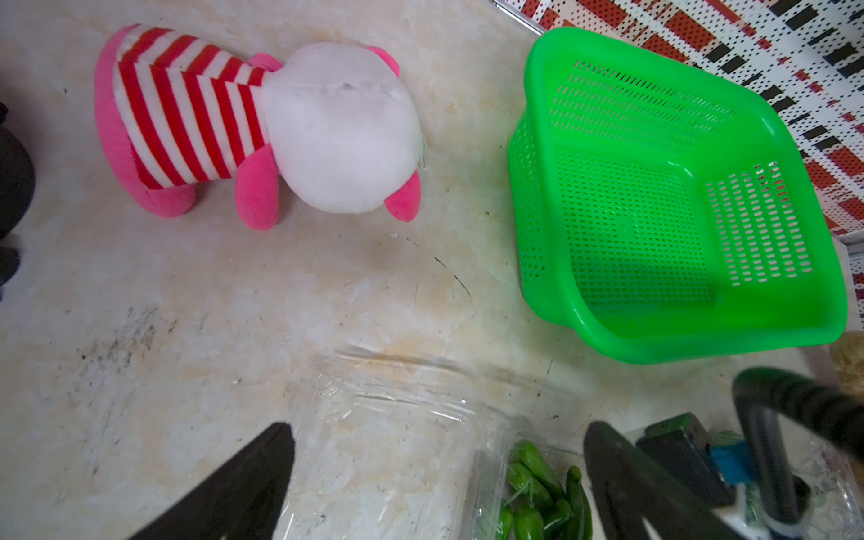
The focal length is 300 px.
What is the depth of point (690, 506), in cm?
6.1
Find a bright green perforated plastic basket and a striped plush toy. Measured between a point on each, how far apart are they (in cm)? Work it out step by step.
Bright green perforated plastic basket: pixel (679, 255), depth: about 38.8 cm
Striped plush toy: pixel (199, 117), depth: about 17.2 cm
Difference across the image: about 45.0 cm
Depth difference = 38.8 - 17.2 = 21.6 cm
Distance = sqrt(difference across the image^2 + depth difference^2) = sqrt(45.0^2 + 21.6^2) = 49.9 cm
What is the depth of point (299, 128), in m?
0.190
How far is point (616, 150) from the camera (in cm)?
38.5
